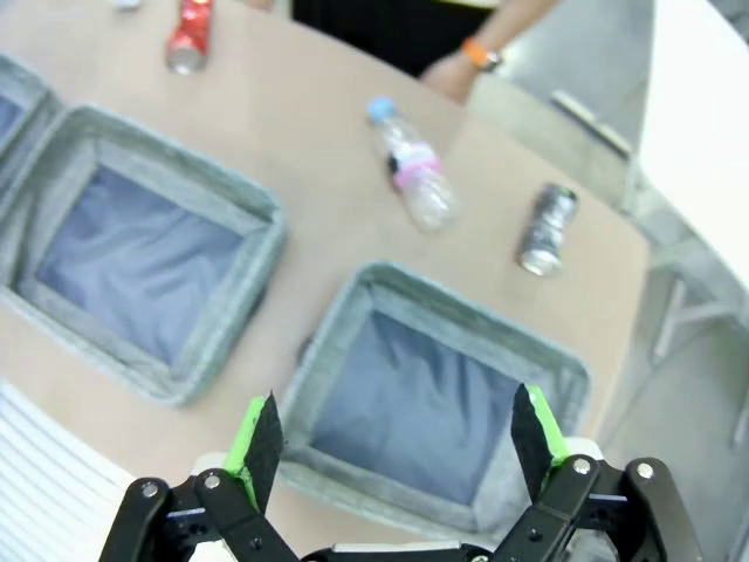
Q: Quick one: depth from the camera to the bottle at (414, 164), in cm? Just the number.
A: 45.4
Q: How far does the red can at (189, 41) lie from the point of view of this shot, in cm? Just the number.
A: 43.6
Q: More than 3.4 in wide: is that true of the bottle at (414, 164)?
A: no
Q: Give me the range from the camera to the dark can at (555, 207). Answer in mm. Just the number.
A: 497
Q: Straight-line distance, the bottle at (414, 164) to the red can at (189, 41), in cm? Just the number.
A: 32.7
